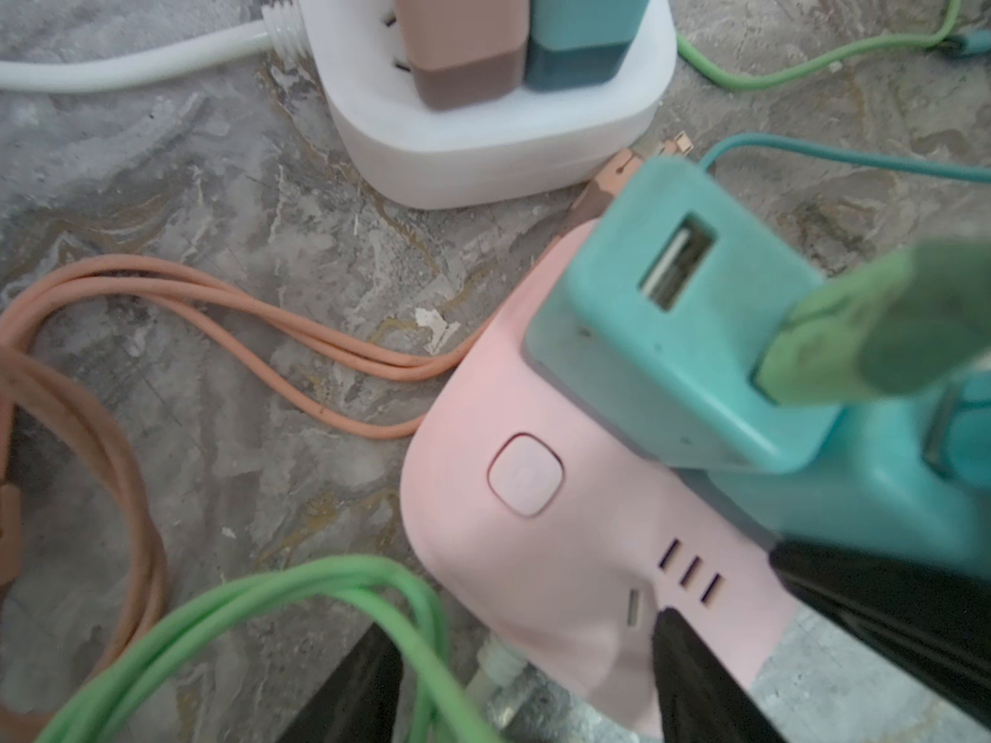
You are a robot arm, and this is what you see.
Were the teal plug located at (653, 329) exchanged with an item placed at the very middle of the picture, in which direction, left or right, would the teal plug be carried?
left

If this photo were turned upside down, which would then appear higher in it: the teal plug or the pink power strip?
the pink power strip

If the teal plug were pushed directly away from the centre of the photo, which way would it move in the image, right or left?
right

